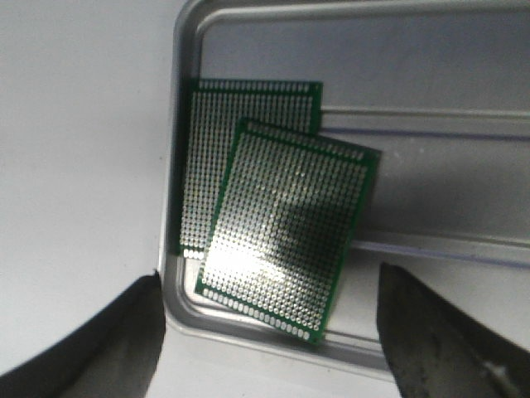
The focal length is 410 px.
Measured sideways from the fingers, the position of the silver metal tray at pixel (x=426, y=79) is 60 mm to the right.
The along-axis distance from the fingertips to the silver metal tray works out to 66 mm.
